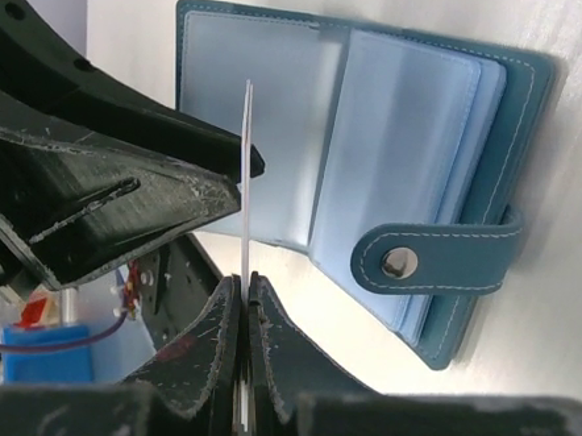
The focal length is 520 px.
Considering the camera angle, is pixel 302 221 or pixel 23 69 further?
pixel 302 221

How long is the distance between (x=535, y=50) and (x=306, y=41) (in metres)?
0.084

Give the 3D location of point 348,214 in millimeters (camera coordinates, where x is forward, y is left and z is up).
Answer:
(202, -22, 2)

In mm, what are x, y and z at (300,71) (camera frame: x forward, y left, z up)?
(199, -4, 56)

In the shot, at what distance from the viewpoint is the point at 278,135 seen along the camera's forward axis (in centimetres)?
20.8

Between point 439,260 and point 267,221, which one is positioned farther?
point 267,221

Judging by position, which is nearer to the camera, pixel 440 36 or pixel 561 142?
pixel 561 142

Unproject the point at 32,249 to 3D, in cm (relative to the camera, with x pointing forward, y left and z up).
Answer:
(17.9, 9.2, -1.1)

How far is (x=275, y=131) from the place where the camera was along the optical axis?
207 millimetres

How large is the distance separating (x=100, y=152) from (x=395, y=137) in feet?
0.321

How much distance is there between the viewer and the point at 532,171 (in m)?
0.146

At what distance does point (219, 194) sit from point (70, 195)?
0.057m

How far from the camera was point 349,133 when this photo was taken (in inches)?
7.76

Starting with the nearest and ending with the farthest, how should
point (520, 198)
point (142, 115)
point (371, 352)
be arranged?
point (520, 198) < point (142, 115) < point (371, 352)

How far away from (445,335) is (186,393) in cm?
11.9

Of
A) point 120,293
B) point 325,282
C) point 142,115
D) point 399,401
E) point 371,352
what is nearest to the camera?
point 399,401

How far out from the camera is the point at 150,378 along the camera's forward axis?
0.076m

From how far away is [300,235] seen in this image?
0.230 metres

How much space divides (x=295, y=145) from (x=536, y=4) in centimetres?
9.8

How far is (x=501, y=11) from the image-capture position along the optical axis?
0.490ft

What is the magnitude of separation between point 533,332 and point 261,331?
91 millimetres

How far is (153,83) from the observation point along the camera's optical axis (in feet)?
1.364

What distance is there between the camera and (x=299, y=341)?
9.5 cm
